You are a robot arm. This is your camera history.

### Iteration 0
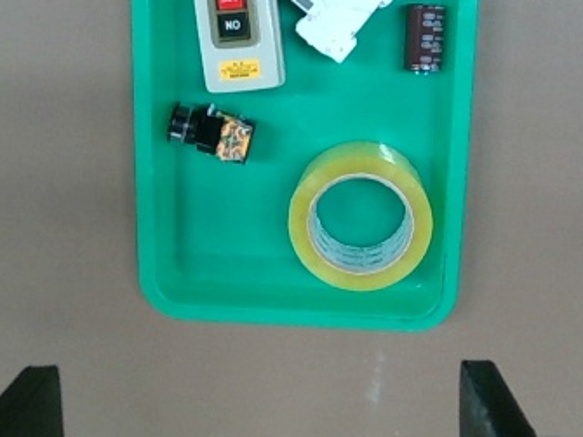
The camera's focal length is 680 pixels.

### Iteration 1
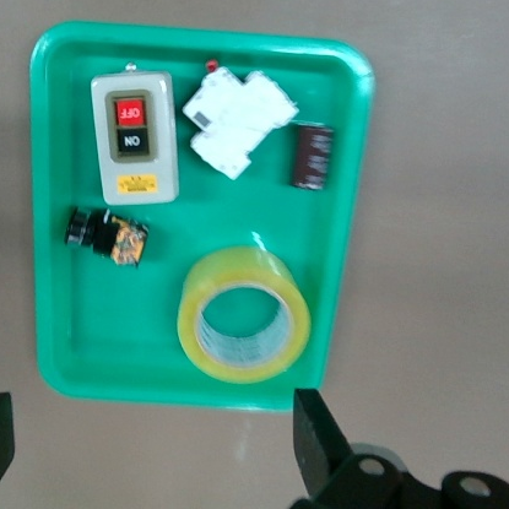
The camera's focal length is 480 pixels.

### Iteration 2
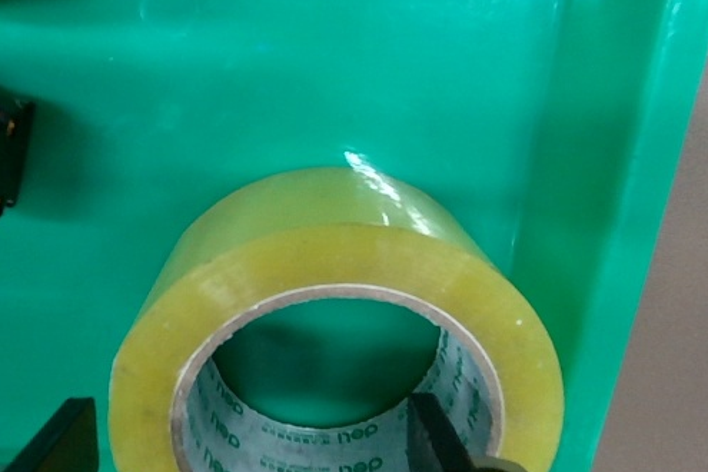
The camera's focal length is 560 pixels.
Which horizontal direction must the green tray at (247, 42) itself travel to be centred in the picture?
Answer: right
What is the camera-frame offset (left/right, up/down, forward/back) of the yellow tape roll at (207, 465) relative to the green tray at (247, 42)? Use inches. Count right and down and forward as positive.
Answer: -0.4, +4.3, -0.1
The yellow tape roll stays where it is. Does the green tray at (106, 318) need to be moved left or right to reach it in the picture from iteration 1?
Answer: right
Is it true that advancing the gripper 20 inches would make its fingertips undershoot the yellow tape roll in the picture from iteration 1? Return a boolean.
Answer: false
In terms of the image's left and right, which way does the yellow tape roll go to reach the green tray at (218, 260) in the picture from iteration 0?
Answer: left
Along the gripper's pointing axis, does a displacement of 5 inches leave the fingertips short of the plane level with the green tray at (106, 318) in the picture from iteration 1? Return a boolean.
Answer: true
